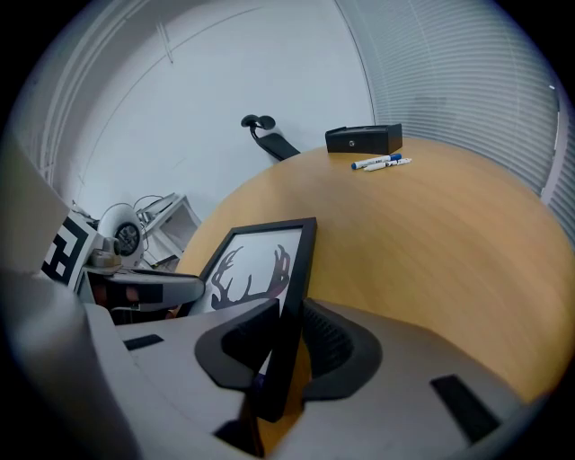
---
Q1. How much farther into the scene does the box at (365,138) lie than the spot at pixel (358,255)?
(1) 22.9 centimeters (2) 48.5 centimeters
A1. 1

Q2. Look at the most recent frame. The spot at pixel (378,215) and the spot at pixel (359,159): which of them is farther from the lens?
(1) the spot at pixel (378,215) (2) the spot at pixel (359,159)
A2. 2

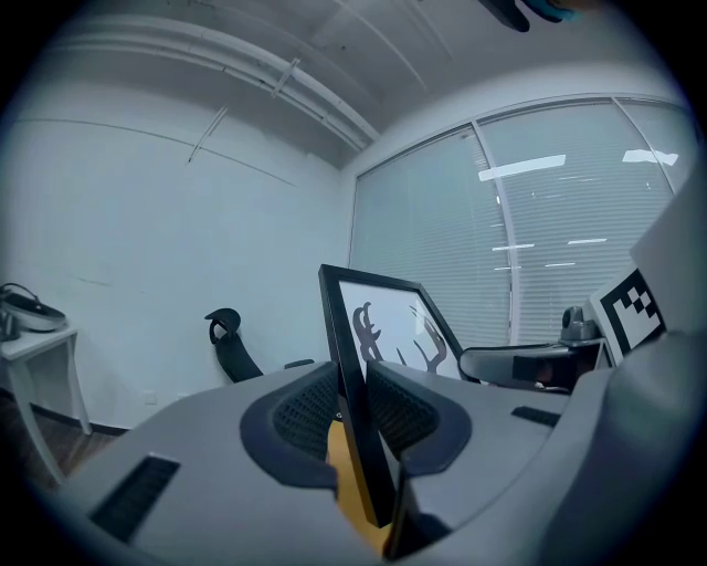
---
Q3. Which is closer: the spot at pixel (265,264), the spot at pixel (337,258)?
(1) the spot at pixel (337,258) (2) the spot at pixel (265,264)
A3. 2

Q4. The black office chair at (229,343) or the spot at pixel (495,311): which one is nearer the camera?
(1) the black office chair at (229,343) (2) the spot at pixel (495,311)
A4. 2

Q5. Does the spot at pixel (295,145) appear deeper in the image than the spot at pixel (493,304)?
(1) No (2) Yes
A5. 2

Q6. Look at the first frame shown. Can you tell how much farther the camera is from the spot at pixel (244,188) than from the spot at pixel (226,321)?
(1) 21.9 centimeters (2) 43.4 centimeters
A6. 2

